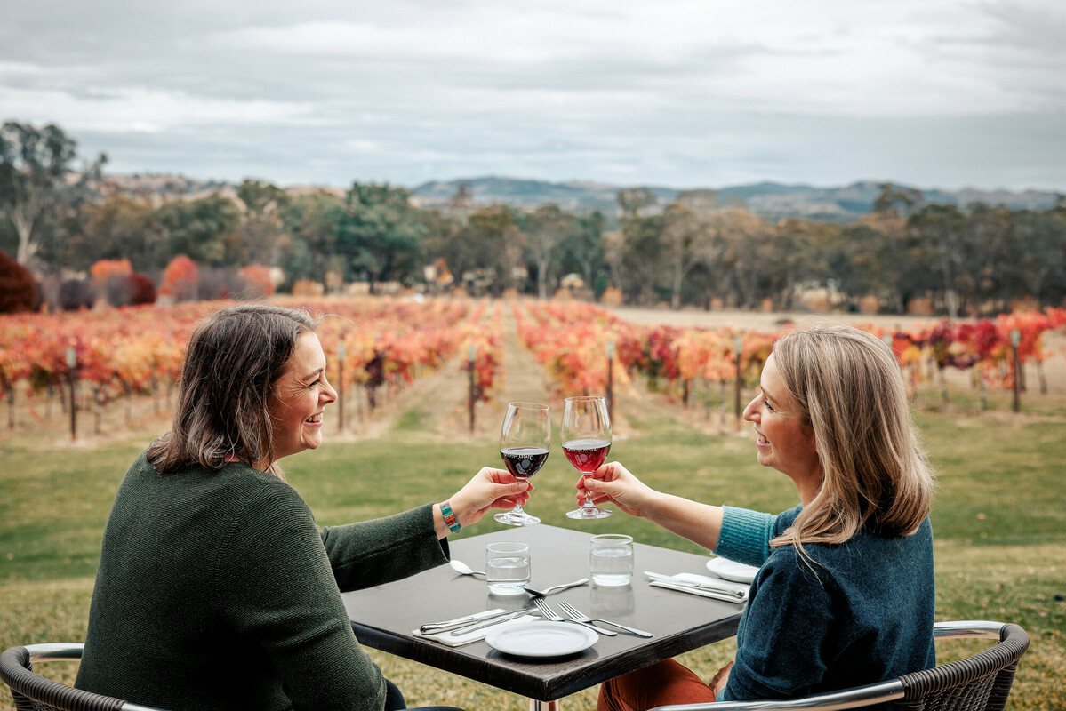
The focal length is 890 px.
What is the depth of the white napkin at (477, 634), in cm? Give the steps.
Edge pixels: (416, 636), (539, 618)
Actual size parallel to the image plane: about 22.3 cm
Size in pixels = sqrt((539 - 416)^2 + (636 - 618)^2) = 124 px
Distance = focal length * actual size / size in pixels = 890 * 22.3 / 124 = 160.1 cm
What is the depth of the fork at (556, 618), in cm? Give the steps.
Edge pixels: (532, 598), (615, 636)
Actual size parallel to the image plane: about 17.3 cm
Size in pixels = sqrt((615 - 532)^2 + (636 - 598)^2) = 91 px
Distance = focal length * actual size / size in pixels = 890 * 17.3 / 91 = 169.2 cm
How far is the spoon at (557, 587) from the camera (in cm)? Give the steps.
Edge pixels: (525, 591), (588, 582)
Actual size parallel to the image plane: about 13.3 cm
Size in pixels = sqrt((588 - 525)^2 + (591 - 582)^2) = 64 px
Distance = focal length * actual size / size in pixels = 890 * 13.3 / 64 = 185.0 cm
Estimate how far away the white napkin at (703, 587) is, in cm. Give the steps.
Edge pixels: (644, 573), (748, 595)
Actual size parallel to the image plane: about 22.4 cm
Size in pixels = sqrt((748 - 644)^2 + (595 - 573)^2) = 106 px
Distance = focal length * actual size / size in pixels = 890 * 22.4 / 106 = 188.1 cm
